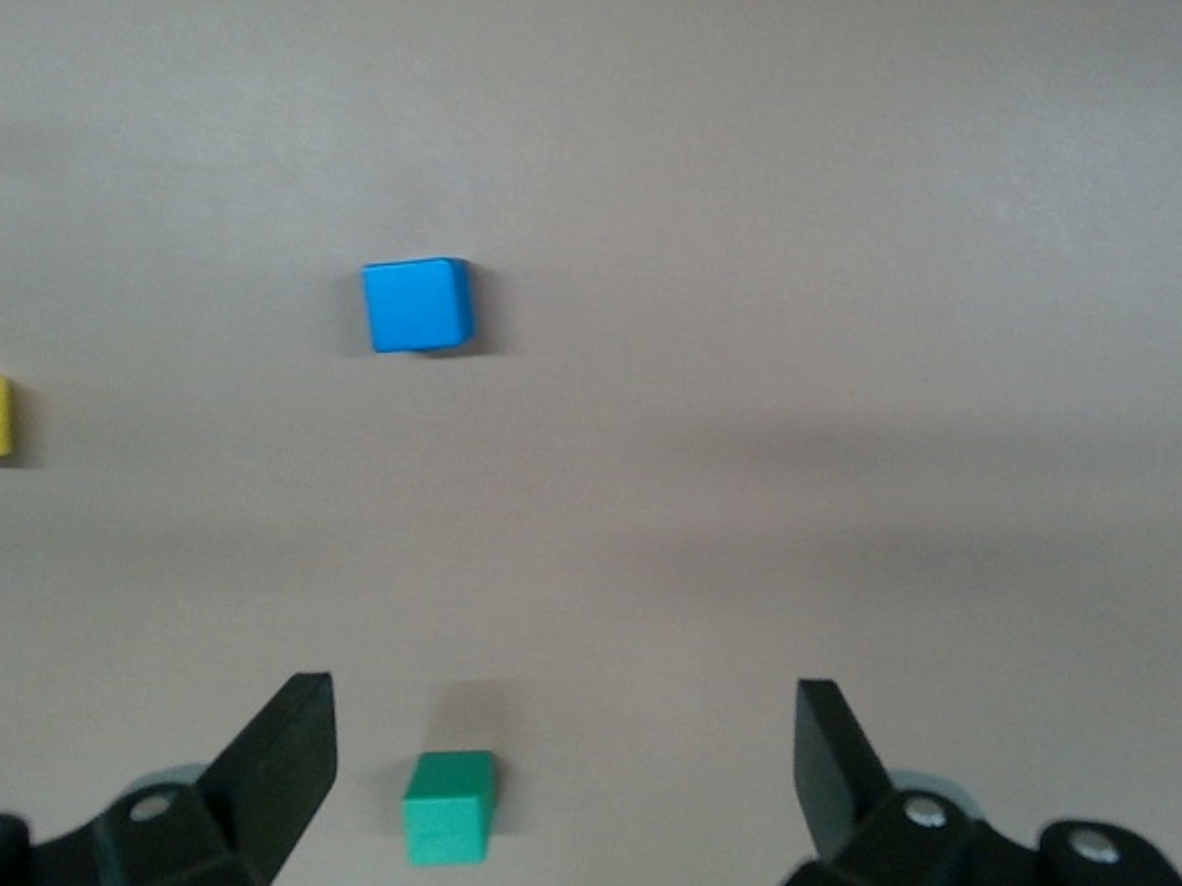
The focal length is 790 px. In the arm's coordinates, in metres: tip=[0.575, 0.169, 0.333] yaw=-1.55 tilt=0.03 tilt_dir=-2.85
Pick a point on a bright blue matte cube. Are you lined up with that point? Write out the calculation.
Bright blue matte cube: at (420, 299)
Going straight down, the gripper lands at: (598, 428)
Gap right in the image ≈ -0.096 m
Gap up in the image ≈ 0.083 m
Image right, in the arm's axes = (cos(yaw), sin(yaw)) = (cos(-1.55), sin(-1.55)) = (0.021, -1.000)
Image up, in the arm's axes = (-sin(yaw), cos(yaw)) = (1.000, 0.021)
Move = gap right * image right + gap up * image up = -0.096 * (0.021, -1.000) + 0.083 * (1.000, 0.021) = (0.081, 0.098) m
Target = tip + move = (0.575, 0.169) + (0.081, 0.098) = (0.656, 0.267) m
Distance to move = sqrt(0.081^2 + 0.098^2) = 0.127 m
Lined up (within 0.02 m)? 0.127 >= 0.02, so no
